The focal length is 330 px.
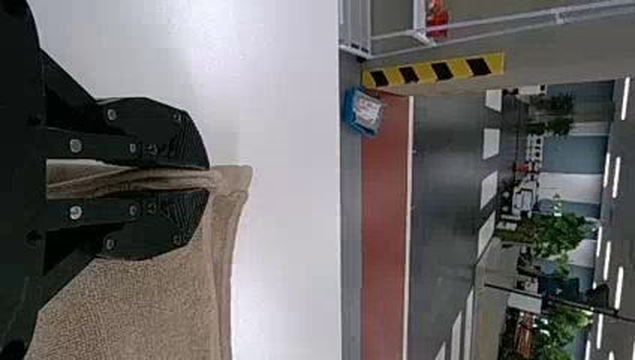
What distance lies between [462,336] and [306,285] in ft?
19.57

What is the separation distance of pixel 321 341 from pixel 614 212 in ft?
41.73

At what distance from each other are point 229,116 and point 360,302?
2.26m

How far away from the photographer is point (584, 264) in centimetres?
1161.2

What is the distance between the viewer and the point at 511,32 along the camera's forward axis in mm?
1454

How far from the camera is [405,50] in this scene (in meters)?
1.83

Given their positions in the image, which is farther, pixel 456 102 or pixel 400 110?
pixel 456 102

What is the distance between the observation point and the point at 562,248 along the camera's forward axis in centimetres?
735.5

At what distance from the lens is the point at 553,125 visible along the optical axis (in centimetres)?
1225.3

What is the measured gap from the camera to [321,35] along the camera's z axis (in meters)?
0.37

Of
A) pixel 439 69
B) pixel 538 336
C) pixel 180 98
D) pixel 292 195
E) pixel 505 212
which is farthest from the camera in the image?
pixel 538 336

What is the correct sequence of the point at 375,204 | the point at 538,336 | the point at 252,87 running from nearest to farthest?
1. the point at 252,87
2. the point at 375,204
3. the point at 538,336

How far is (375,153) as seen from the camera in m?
2.34

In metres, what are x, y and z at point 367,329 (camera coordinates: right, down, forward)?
(0.377, 1.135, 2.439)

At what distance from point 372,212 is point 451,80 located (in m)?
1.03

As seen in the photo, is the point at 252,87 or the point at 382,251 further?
the point at 382,251

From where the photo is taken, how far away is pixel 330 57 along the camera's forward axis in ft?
1.27

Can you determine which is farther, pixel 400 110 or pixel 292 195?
pixel 400 110

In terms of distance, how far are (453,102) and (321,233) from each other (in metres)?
4.03

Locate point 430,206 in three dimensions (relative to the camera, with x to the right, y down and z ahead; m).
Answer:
(1.222, 0.298, 3.510)

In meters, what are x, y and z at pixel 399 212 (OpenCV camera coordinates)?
(0.701, 0.289, 2.795)

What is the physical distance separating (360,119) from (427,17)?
626mm

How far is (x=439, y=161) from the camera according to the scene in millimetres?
3658
